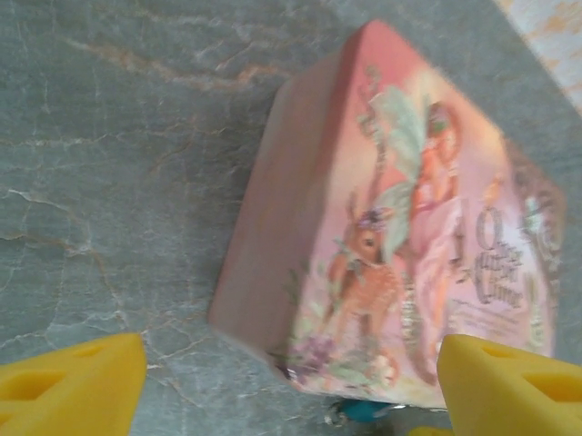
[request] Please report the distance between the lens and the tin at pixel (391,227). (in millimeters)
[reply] 172 millimeters
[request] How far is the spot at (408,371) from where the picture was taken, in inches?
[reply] 6.9 inches
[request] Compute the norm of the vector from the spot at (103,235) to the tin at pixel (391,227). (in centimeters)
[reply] 14.3 centimeters
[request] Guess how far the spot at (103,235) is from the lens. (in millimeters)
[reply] 180 millimeters
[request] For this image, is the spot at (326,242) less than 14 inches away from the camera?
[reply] Yes
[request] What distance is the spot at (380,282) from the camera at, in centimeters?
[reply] 16.6 centimeters
